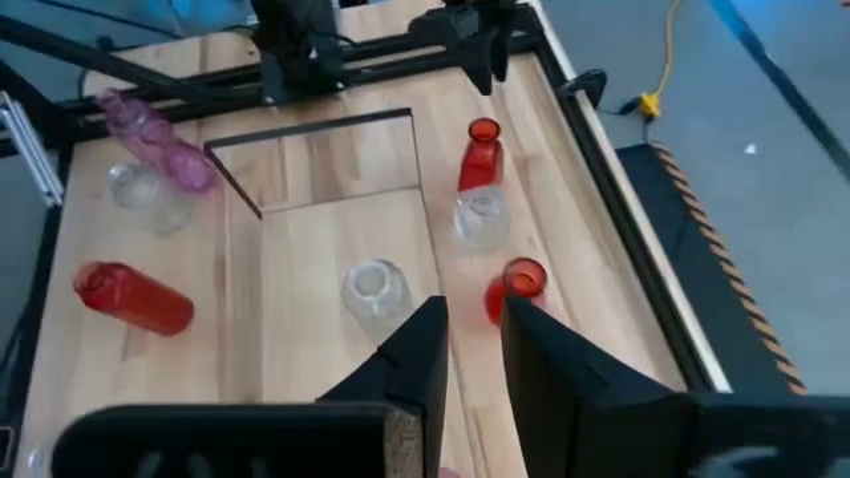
Distance of the red vase located at <116, 290> from the gripper fingertips? Answer in inches. Around 17.6 inches
